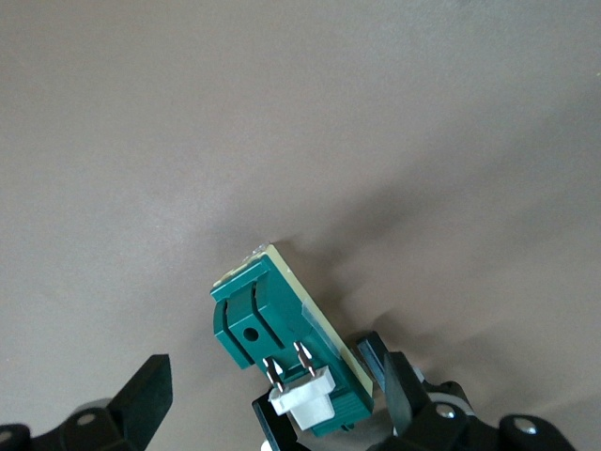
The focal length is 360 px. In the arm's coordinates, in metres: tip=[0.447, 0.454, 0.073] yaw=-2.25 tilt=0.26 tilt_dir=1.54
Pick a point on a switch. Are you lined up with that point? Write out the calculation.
Switch: pixel (286, 353)
Where the gripper would land: (300, 308)
Gap right in the picture ≈ -0.007 m
Gap up in the picture ≈ -0.025 m
Picture right, in the arm's axes = (cos(yaw), sin(yaw)) = (cos(-2.25), sin(-2.25)) = (-0.628, -0.778)
Picture up, in the arm's axes = (-sin(yaw), cos(yaw)) = (0.778, -0.628)
Move = gap right · picture right + gap up · picture up = -0.007 · (-0.628, -0.778) + (-0.025) · (0.778, -0.628) = (-0.015, 0.021) m
Goal = tip + move = (0.447, 0.454) + (-0.015, 0.021) = (0.432, 0.475) m
Length of the move = √((-0.015)² + 0.021²) = 0.026 m
Lined up (within 0.02 m)? 0.026 ≥ 0.02, so no
